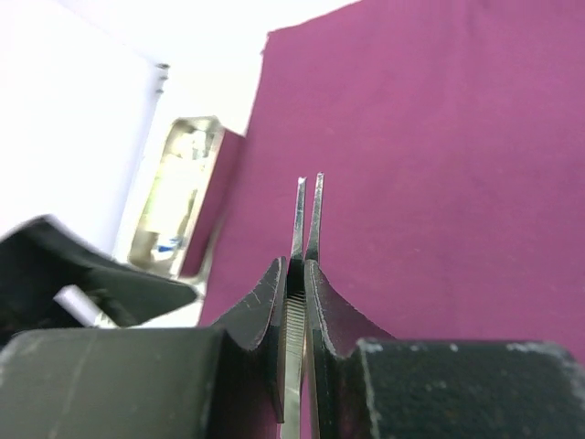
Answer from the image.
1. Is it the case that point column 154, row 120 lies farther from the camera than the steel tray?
yes
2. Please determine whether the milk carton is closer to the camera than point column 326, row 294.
No milk carton in view, so I can't say.
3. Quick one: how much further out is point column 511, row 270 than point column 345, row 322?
about 177 mm
